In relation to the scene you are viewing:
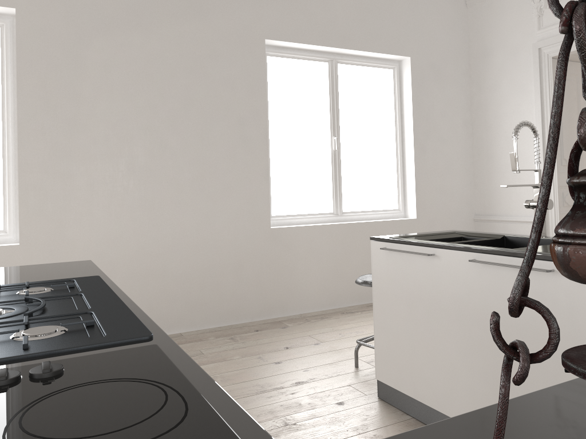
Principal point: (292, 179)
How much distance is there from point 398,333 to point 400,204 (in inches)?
122

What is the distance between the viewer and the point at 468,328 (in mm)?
2194

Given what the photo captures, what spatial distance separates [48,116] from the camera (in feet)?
12.7

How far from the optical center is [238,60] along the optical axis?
4607 millimetres

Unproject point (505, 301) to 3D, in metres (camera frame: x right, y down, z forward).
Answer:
(0.85, 0.49, 2.02)

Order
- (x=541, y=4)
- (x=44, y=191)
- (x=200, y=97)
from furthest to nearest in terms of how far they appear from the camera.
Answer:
(x=541, y=4)
(x=200, y=97)
(x=44, y=191)

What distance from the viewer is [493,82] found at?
5.65 m

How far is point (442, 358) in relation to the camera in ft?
7.68

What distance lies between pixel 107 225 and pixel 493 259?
3.02 m

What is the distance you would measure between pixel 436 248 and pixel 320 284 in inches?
105

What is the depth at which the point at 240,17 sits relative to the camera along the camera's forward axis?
4.63 m

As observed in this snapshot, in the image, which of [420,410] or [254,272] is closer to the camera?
[420,410]

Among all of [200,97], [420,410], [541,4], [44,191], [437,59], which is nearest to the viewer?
[420,410]

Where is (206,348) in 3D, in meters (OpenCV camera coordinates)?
(-0.64, 1.27, 3.78)

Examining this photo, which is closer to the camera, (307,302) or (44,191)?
(44,191)

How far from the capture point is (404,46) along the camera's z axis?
18.1 ft

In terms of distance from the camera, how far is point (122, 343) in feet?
2.96

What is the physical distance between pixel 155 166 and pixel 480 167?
12.1 ft

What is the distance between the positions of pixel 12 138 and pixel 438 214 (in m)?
4.23

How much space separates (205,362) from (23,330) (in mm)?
2651

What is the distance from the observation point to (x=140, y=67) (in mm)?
4197

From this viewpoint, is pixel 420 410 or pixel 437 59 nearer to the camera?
pixel 420 410

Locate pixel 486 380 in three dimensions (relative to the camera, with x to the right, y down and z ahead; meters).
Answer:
(0.81, 0.84, 2.11)
